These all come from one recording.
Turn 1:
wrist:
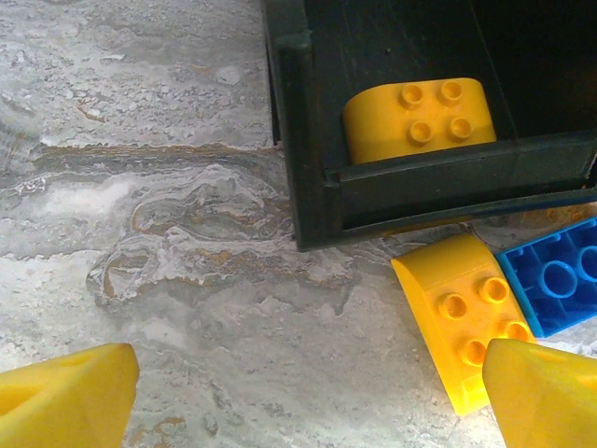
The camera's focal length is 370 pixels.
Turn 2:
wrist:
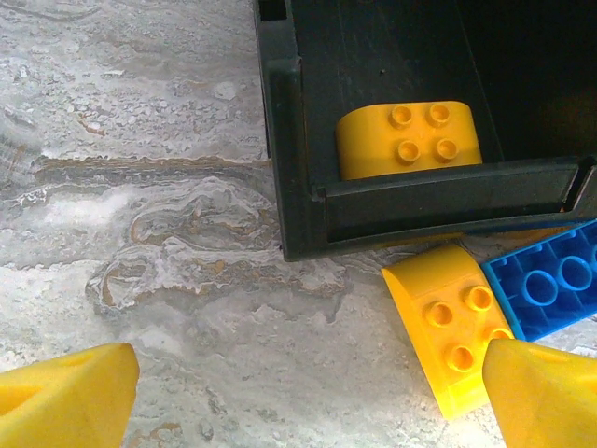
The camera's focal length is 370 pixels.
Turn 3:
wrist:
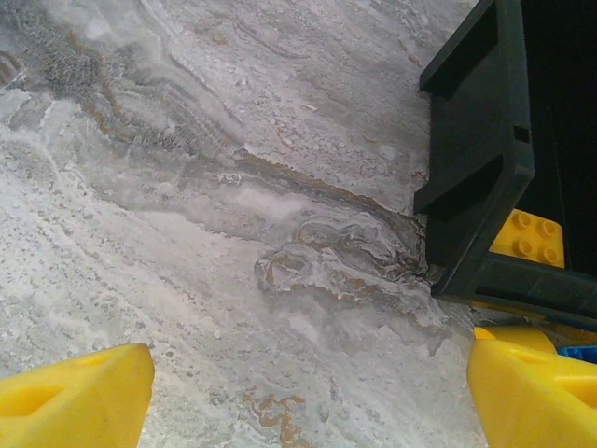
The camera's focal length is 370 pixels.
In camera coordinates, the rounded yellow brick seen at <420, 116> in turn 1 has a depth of 14.3 cm.
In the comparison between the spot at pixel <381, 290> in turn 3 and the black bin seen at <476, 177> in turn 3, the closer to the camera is the black bin seen at <476, 177> in turn 3.
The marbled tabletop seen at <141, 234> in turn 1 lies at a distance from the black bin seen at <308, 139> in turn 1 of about 8.7 cm.
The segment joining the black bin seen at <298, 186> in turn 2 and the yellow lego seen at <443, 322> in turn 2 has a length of 7.3 cm.
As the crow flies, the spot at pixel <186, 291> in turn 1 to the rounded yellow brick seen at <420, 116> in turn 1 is 11.4 cm.
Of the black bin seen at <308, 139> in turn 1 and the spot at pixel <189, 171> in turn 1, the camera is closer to the black bin seen at <308, 139> in turn 1.
